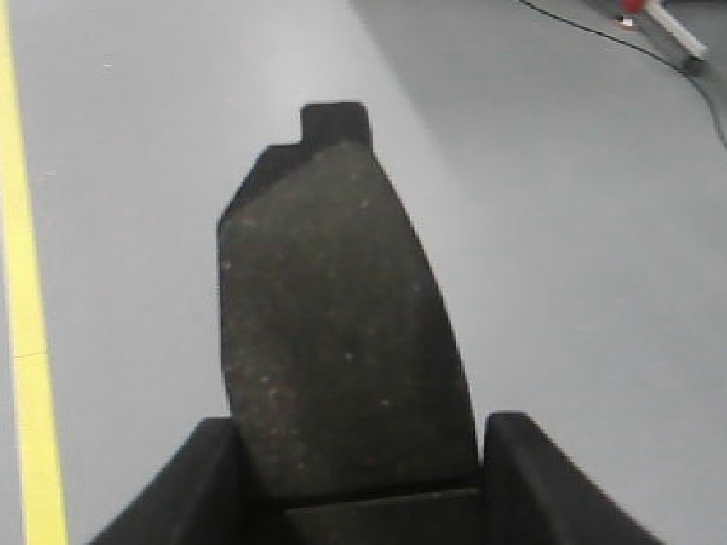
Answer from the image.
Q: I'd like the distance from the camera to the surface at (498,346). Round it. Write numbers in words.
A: One hundred sixty-five centimetres
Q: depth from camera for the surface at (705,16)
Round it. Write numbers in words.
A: Two hundred eighty-five centimetres
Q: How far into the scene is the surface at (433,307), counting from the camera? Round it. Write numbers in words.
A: Thirteen centimetres
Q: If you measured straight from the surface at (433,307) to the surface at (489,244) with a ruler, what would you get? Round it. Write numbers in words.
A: One hundred seventy-six centimetres
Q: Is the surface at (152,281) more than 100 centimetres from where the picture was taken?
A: Yes
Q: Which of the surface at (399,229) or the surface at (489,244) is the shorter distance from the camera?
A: The surface at (399,229)
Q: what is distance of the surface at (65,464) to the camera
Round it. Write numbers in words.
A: One hundred thirty-two centimetres
